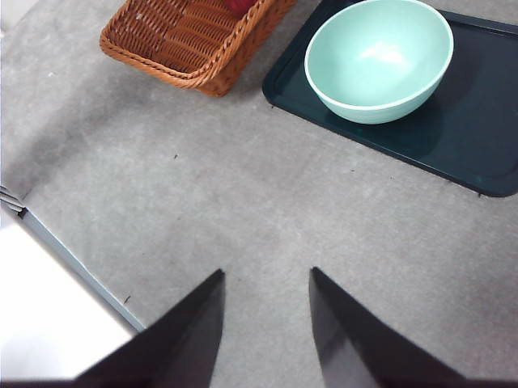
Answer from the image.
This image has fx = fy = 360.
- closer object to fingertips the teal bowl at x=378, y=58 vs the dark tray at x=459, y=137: the dark tray
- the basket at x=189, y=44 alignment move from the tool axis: left: 9.6 cm; up: 8.0 cm
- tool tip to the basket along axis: 40.1 cm
